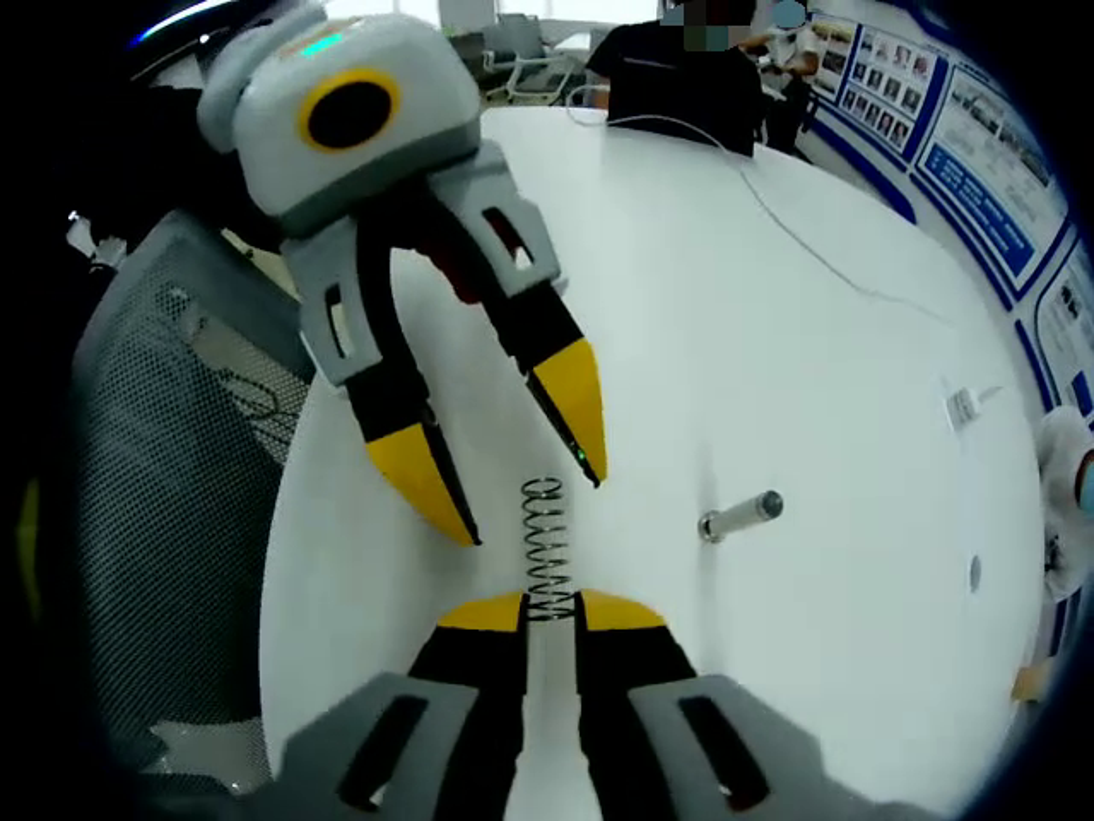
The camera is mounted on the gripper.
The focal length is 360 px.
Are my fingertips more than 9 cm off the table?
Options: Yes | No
No
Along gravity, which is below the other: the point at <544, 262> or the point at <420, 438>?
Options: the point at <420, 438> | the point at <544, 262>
the point at <420, 438>
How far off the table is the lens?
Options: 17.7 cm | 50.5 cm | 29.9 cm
17.7 cm
